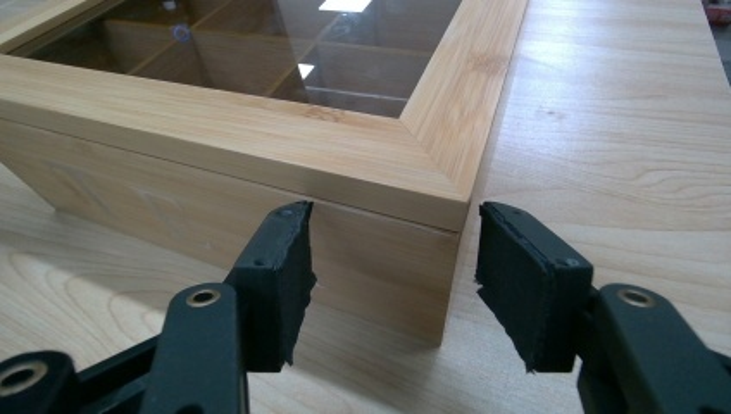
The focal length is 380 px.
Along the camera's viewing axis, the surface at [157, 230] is 178 mm out.
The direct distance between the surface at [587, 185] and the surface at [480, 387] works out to 118 mm.
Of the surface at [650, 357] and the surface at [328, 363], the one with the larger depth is the surface at [328, 363].
